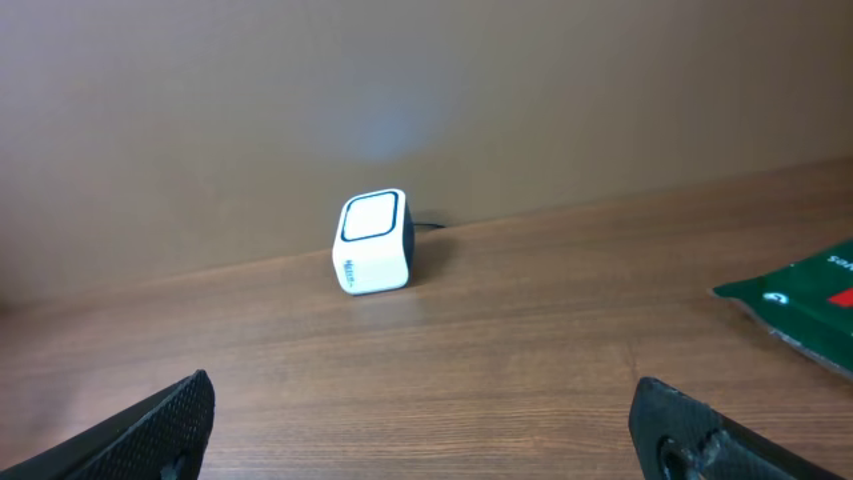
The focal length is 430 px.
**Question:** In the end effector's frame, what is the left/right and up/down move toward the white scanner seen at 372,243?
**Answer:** Left 6.1 cm and down 14.4 cm.

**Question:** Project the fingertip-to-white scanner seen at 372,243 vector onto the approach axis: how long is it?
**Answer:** 38.7 cm.

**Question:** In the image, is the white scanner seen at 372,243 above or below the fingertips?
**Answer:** Above.

